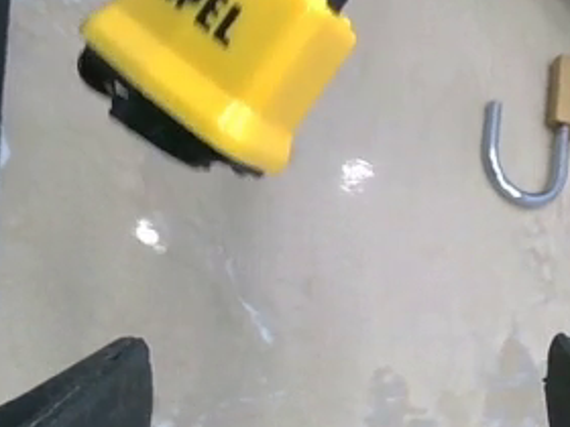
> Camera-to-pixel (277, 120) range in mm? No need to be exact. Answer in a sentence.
It's roughly 153 millimeters from the lens.
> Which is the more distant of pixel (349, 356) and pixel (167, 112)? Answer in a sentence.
Pixel (349, 356) lies farther out.
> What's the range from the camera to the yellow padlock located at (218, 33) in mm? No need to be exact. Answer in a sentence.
That's 151 millimeters.
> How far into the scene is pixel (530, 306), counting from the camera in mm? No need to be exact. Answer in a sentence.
The camera is 441 millimeters from pixel (530, 306).
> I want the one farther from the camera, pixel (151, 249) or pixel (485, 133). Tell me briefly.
Looks like pixel (485, 133).
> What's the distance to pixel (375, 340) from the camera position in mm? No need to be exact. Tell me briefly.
Looks like 398 millimeters.
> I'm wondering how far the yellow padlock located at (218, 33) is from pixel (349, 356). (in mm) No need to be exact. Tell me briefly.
Roughly 264 millimeters in a straight line.
